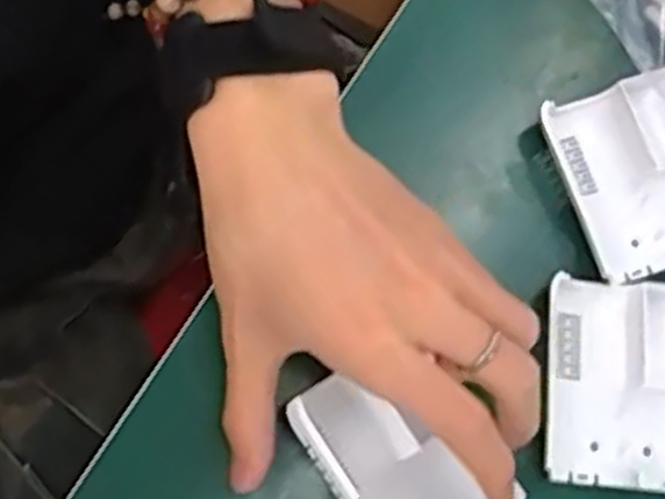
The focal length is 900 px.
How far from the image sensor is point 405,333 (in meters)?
0.29

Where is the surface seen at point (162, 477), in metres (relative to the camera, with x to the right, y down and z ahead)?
(-0.069, 0.091, 0.363)

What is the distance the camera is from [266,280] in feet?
0.97

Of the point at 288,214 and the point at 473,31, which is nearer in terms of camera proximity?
the point at 288,214

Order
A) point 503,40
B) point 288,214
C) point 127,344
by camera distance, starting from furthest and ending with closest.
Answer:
point 127,344, point 503,40, point 288,214

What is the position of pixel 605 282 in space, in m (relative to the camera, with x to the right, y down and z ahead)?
(0.110, 0.013, 0.365)

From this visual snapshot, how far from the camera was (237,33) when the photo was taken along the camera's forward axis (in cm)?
29.9

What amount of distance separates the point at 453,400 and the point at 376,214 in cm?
6.7

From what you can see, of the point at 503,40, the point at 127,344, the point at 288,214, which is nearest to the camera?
the point at 288,214

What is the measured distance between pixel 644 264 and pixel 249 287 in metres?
0.17

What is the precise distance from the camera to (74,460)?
44.4 cm

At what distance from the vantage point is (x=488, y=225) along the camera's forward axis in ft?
1.29

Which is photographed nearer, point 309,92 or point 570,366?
point 309,92

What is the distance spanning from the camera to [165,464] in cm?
36.4

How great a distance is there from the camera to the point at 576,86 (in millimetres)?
390

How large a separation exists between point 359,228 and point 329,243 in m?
0.01

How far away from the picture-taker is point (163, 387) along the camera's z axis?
365 mm

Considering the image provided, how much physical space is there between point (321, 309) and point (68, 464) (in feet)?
0.71

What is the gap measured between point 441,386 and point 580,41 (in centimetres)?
18.0

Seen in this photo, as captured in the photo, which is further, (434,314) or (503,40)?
(503,40)

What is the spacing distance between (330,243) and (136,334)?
29.1 centimetres

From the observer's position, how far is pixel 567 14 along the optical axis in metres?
0.39

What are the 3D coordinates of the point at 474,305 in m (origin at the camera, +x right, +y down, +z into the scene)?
(0.049, 0.019, 0.311)
